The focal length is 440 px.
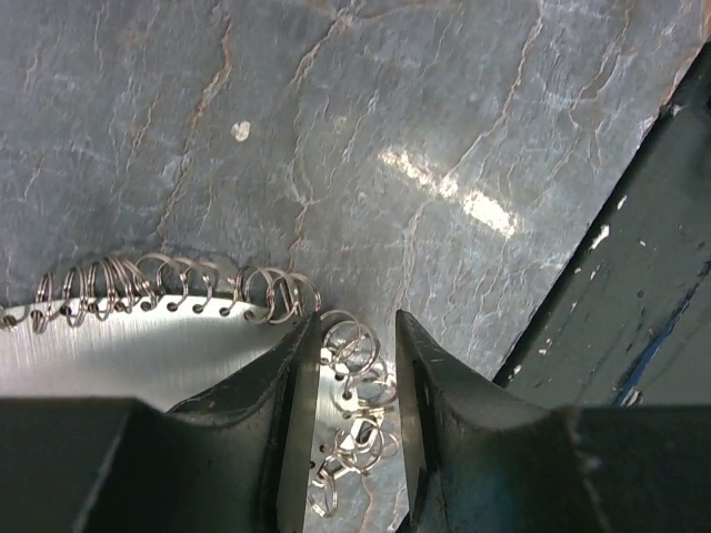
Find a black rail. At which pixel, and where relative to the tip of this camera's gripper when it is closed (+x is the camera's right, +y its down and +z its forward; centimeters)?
(633,279), offset (13.0, -1.3, 5.5)

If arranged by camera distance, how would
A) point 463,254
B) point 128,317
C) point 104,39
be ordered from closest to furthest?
1. point 104,39
2. point 128,317
3. point 463,254

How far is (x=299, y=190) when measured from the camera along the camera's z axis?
0.557ft

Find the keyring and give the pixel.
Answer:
(352, 394)

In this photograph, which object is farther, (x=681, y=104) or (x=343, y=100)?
(x=681, y=104)

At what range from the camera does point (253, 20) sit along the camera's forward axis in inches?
6.08

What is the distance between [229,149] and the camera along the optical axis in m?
0.162

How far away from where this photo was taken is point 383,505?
8.15 inches

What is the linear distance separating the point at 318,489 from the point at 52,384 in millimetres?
119

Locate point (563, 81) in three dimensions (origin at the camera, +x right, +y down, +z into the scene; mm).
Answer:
(84, -78, 180)

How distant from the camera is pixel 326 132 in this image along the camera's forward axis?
167 mm

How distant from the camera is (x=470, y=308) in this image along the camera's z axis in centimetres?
19.4

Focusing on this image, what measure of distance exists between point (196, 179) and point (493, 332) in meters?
0.142

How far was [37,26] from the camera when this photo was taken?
143 millimetres

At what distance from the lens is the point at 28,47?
0.473 feet

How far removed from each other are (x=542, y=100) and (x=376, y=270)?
0.099 m

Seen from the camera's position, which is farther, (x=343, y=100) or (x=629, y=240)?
(x=629, y=240)

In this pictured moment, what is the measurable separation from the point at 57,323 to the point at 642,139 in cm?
25.5

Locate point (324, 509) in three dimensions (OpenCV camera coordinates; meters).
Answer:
(-0.017, 0.112, 0.202)
